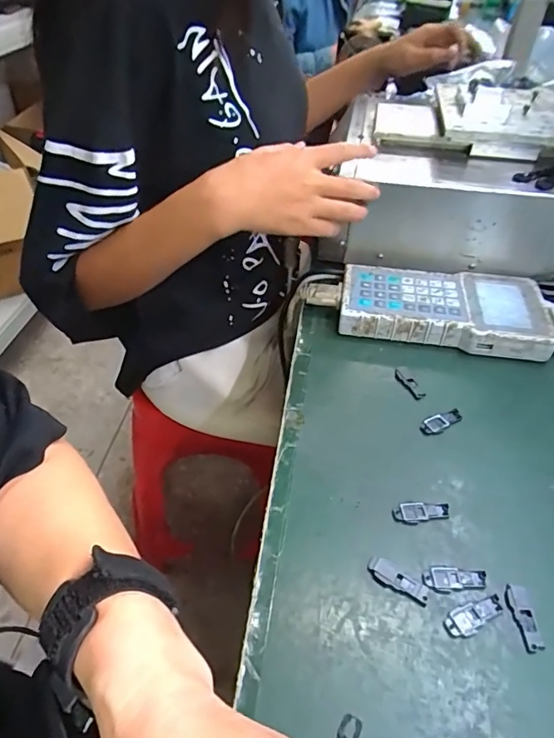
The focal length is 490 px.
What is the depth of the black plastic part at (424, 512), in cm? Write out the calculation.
Endpoints: (392, 513), (449, 513)
Physical size ≈ 4.1 cm
Size in the image = 449 − 392 = 57 px
Distance = focal length × physical size / size in the image = 490 × 4.1 / 57 = 35.2 cm
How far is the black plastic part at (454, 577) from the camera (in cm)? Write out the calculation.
Endpoints: (422, 579), (486, 579)
Physical size ≈ 4.1 cm
Size in the image = 486 − 422 = 64 px
Distance = focal length × physical size / size in the image = 490 × 4.1 / 64 = 31.4 cm
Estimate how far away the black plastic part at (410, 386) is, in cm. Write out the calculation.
Endpoints: (395, 369), (423, 398)
Physical size ≈ 3.7 cm
Size in the image = √((423 − 395)² + (398 − 369)²) = 40 px
Distance = focal length × physical size / size in the image = 490 × 3.7 / 40 = 45.3 cm
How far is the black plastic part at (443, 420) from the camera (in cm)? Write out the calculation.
Endpoints: (420, 431), (460, 414)
Physical size ≈ 3.8 cm
Size in the image = √((460 − 420)² + (431 − 414)²) = 43 px
Distance = focal length × physical size / size in the image = 490 × 3.8 / 43 = 43.3 cm
